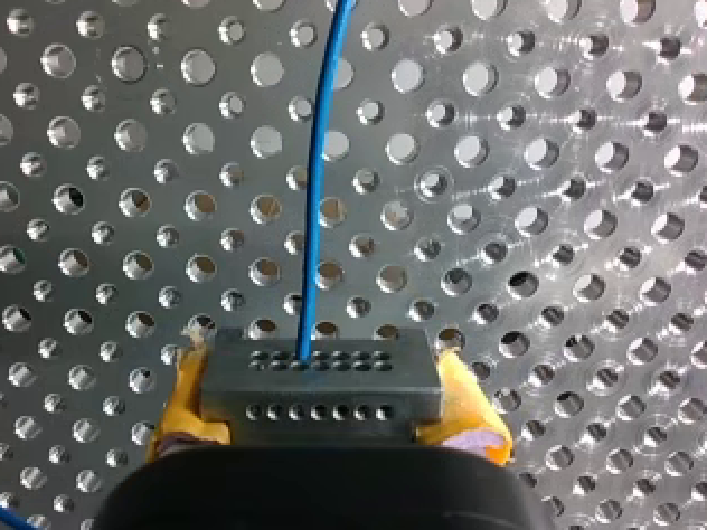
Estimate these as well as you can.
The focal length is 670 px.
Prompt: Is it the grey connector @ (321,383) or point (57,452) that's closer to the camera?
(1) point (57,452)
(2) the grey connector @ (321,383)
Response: (2) the grey connector @ (321,383)

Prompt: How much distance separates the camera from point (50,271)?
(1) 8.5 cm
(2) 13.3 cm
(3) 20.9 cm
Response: (3) 20.9 cm

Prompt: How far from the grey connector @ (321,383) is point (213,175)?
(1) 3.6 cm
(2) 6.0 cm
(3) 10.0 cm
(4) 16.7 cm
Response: (3) 10.0 cm

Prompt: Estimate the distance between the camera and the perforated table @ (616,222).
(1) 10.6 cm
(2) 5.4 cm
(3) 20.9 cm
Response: (3) 20.9 cm

